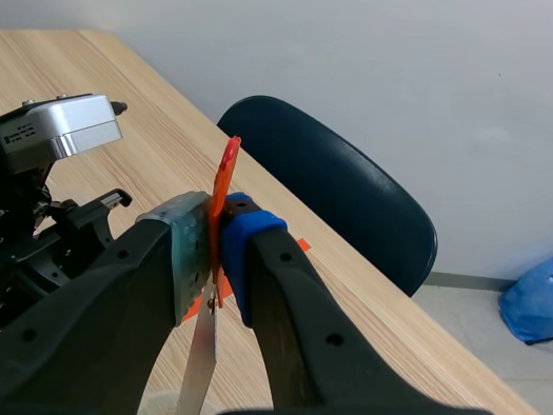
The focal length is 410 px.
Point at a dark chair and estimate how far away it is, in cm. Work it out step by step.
Position in the image: (343, 179)
Edge pixels: (245, 99), (432, 266)
Size in the image = √((432 − 245)² + (266 − 99)²) = 251 px
Physical size ≈ 41.3 cm
Distance from the camera = focal length × physical size ÷ size in the image = 410 × 41.3 ÷ 251 = 67.5 cm
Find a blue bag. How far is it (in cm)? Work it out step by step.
Position in the image: (544, 307)
Edge pixels: (541, 262), (541, 342)
Size in the image = 342 − 262 = 80 px
Physical size ≈ 33.2 cm
Distance from the camera = focal length × physical size ÷ size in the image = 410 × 33.2 ÷ 80 = 170.2 cm
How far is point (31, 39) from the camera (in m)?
0.756
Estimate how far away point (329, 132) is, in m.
0.698
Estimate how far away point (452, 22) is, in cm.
96.9
